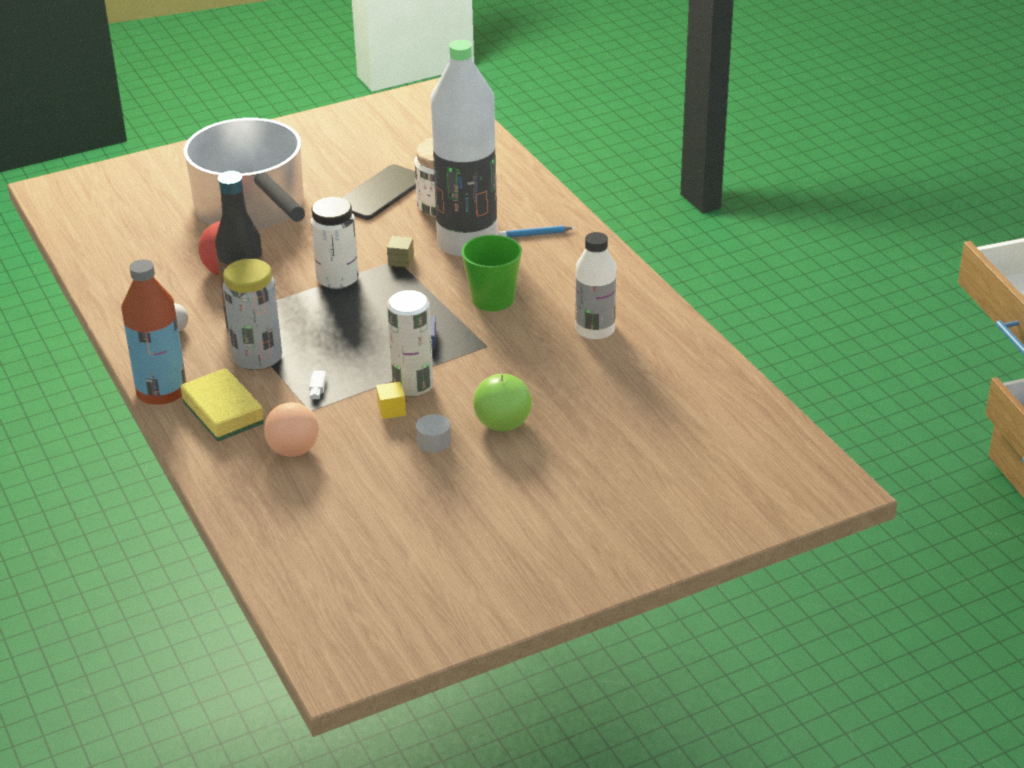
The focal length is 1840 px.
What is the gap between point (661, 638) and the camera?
3.100m

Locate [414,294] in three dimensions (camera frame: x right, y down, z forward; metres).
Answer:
(-0.123, -0.113, 2.320)

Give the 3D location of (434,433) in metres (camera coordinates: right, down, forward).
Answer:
(-0.095, 0.061, 2.267)

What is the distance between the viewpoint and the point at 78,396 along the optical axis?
3.672 meters

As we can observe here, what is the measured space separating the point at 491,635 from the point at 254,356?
584 millimetres

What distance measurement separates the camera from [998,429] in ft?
10.964

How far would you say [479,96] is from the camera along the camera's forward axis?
8.215ft

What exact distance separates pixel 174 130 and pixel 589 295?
2.369 m

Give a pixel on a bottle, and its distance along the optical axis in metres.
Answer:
(463, 152), 2.536 metres

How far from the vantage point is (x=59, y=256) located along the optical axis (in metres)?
2.655

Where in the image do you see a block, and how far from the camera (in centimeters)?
[391,400], 232.1 centimeters

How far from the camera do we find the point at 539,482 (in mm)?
2230

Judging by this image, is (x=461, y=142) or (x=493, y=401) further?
(x=461, y=142)

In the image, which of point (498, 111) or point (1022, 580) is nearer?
point (1022, 580)

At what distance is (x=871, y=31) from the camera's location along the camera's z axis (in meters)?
4.921

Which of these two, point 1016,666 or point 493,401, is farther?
point 1016,666

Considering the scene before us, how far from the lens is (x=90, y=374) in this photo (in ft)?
12.241

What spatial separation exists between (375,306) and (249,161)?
424 mm

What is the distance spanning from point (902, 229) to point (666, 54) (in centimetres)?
99.6
